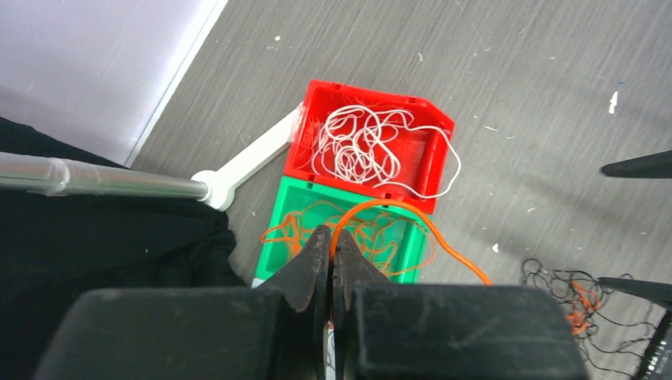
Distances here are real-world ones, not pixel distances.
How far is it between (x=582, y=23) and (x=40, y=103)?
672 millimetres

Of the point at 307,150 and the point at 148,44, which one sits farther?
the point at 148,44

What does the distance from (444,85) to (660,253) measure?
325mm

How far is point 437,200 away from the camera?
443 mm

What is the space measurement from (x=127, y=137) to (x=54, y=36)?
17.0 cm

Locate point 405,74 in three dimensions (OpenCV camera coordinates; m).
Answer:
(0.096, -0.163, 0.470)

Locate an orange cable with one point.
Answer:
(419,212)

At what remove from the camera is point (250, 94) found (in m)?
0.501

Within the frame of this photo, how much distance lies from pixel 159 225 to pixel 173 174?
0.521ft

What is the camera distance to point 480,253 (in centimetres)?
42.8

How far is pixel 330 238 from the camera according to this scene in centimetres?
12.8

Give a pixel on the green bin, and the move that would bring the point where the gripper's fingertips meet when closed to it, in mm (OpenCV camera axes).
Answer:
[279, 218], offset (-62, 12, 242)

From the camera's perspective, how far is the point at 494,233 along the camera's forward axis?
42.8 centimetres

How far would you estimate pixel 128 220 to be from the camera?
0.334 m

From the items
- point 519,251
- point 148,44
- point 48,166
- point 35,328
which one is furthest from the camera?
point 148,44

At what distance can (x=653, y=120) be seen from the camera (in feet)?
1.362

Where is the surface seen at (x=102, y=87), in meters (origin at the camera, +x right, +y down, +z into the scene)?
(-0.305, -0.137, 0.443)

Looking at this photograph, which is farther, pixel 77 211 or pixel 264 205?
pixel 264 205

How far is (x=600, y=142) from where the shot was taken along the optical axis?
0.422m

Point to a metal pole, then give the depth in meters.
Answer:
[103, 178], 0.261 meters
